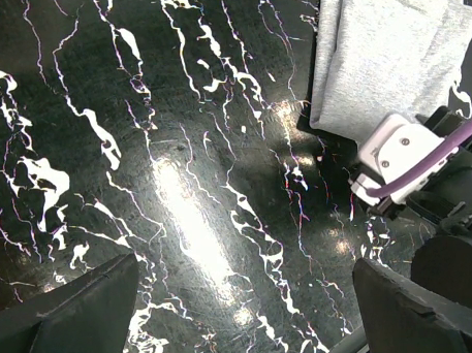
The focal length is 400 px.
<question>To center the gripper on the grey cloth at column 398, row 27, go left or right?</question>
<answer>Right!</answer>
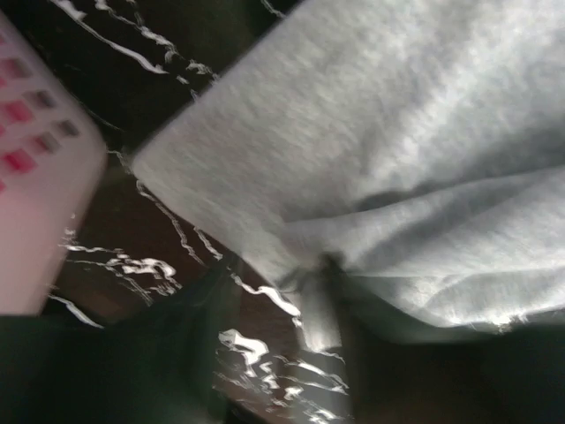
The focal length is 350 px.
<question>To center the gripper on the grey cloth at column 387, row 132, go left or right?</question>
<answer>Right!</answer>
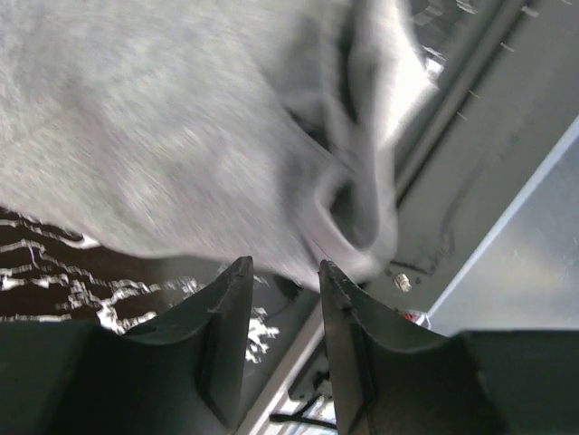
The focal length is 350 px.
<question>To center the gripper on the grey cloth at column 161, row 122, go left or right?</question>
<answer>Left!</answer>
